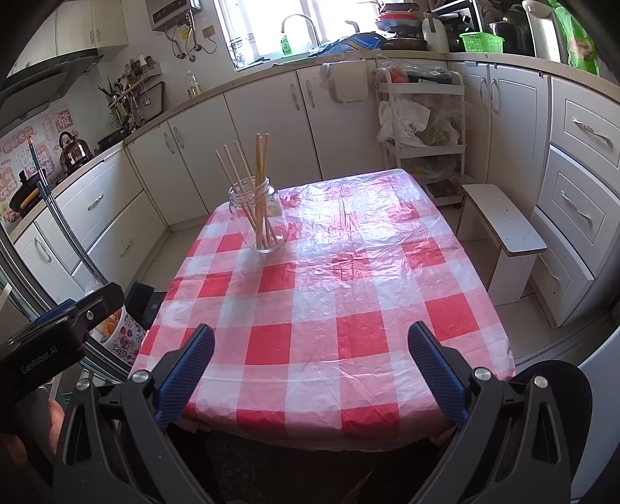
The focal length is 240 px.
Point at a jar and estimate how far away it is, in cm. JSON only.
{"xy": [257, 210], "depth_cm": 35.5}
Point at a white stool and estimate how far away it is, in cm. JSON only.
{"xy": [487, 207], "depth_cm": 61.5}
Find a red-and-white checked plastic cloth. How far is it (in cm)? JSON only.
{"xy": [313, 366], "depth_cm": 24.0}
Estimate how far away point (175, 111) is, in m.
0.93
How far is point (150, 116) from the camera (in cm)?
121.8
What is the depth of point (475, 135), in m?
0.75
